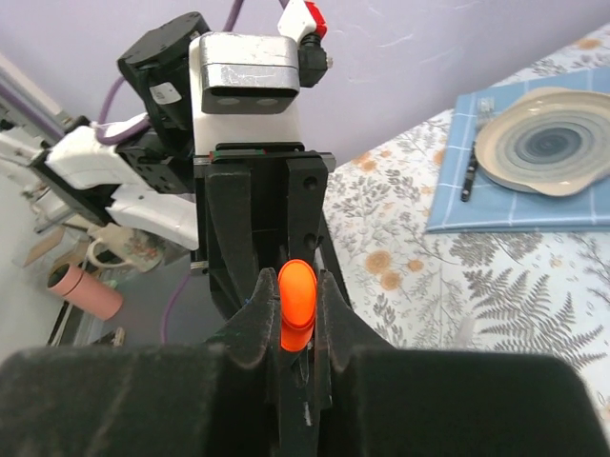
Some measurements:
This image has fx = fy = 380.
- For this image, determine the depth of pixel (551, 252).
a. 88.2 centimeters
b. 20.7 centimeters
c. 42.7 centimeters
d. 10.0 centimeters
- c
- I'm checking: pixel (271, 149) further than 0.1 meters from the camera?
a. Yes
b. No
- a
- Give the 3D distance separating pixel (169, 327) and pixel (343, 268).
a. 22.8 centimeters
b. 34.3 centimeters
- b
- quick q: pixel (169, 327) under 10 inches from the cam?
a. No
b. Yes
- a
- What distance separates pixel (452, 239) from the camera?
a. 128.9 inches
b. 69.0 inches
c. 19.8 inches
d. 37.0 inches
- c
